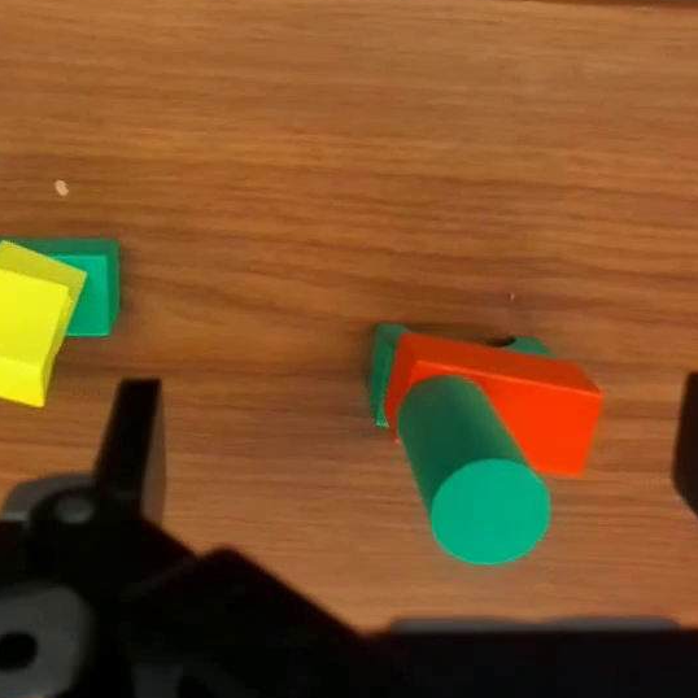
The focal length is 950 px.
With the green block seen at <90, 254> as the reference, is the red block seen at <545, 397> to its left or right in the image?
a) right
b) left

a

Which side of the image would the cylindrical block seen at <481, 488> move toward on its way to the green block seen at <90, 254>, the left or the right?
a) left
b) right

a

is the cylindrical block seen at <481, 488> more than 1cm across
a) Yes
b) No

a

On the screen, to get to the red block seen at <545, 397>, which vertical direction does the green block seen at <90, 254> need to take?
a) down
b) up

a

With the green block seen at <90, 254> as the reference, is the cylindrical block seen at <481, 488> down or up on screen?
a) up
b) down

b

